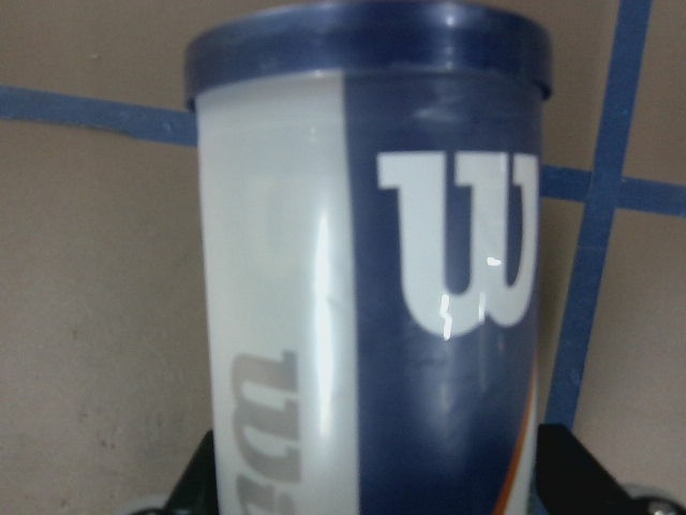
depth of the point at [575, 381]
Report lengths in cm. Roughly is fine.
16 centimetres
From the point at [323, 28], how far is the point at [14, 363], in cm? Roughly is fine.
14 centimetres
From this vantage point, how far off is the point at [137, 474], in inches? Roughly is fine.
6 inches
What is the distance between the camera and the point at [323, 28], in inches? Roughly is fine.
3 inches
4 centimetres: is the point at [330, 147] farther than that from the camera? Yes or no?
yes
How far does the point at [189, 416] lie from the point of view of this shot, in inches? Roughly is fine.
6 inches
